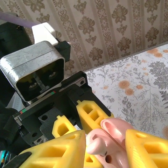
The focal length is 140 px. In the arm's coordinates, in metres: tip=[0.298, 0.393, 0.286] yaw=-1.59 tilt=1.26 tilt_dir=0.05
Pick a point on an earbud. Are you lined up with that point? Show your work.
Earbud: pixel (99, 144)
Spot straight below the gripper: (114, 156)
Offset right in the image ≈ -0.010 m
Offset up in the image ≈ 0.005 m
Image right, in the arm's axes = (cos(yaw), sin(yaw)) = (cos(-1.59), sin(-1.59)) = (-0.019, -1.000)
Image up, in the arm's axes = (-sin(yaw), cos(yaw)) = (1.000, -0.019)
Move = offset right × image right + offset up × image up = -0.010 × (-0.019, -1.000) + 0.005 × (1.000, -0.019) = (0.005, 0.010) m
Goal = tip + move = (0.298, 0.393) + (0.005, 0.010) = (0.303, 0.403) m
Length of the move = √(0.005² + 0.010²) = 0.011 m
Lined up (within 0.02 m)? 0.011 < 0.02, so yes
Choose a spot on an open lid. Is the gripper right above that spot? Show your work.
Open lid: pixel (117, 126)
Spot straight below the gripper: (114, 156)
Offset right in the image ≈ 0.007 m
Offset up in the image ≈ 0.018 m
Image right, in the arm's axes = (cos(yaw), sin(yaw)) = (cos(-1.59), sin(-1.59)) = (-0.019, -1.000)
Image up, in the arm's axes = (-sin(yaw), cos(yaw)) = (1.000, -0.019)
Move = offset right × image right + offset up × image up = 0.007 × (-0.019, -1.000) + 0.018 × (1.000, -0.019) = (0.018, -0.007) m
Goal = tip + move = (0.298, 0.393) + (0.018, -0.007) = (0.316, 0.386) m
Length of the move = √(0.018² + (-0.007)²) = 0.019 m
Lined up (within 0.02 m)? 0.019 < 0.02, so yes
